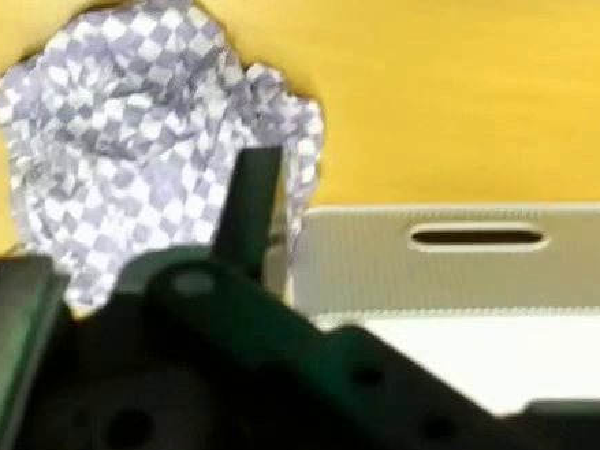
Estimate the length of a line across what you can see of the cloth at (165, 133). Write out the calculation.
Real size ≈ 20.8 cm
Endpoints: (12, 187), (289, 90)
Size in pixels = √((289 − 12)² + (187 − 90)²) = 293 px
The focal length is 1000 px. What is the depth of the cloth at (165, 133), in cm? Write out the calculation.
Depth = focal length × real size ÷ size in pixels = 1000 × 20.8 ÷ 293 = 71.0 cm
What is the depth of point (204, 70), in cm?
70.6
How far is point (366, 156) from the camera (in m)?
0.794
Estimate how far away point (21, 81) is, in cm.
71.4
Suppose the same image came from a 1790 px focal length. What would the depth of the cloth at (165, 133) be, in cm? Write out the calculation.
Depth = focal length × real size ÷ size in pixels = 1790 × 20.8 ÷ 293 = 127.1 cm
